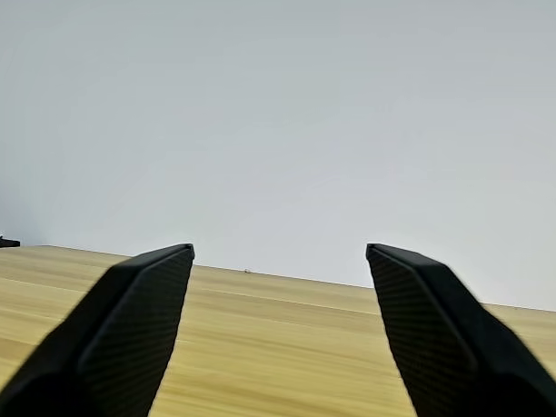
Q: Which is at less depth: the point at 266,25 or the point at 281,352?
A: The point at 281,352, by the look of it.
Q: how far away is the point at 160,179 from the point at 281,352
(Unit: centimetres) A rough figure will do.
A: I'd say 54cm.
Q: What is the depth value of the point at 160,179 in centimetres? A rough figure will do.
A: Roughly 70cm from the viewpoint.
Q: How far does the point at 456,182 sit from the point at 210,122 in centimetres? A rough figure will do.
A: 57cm
Q: Work out how far the point at 210,122 is from the camera's viewpoint. (Unit: centimetres) A rough figure will do.
A: Approximately 67cm.
Q: I want to know how far the point at 229,363 is from the camera. (Unit: centimetres) A rough figure will do.
A: Roughly 30cm from the viewpoint.
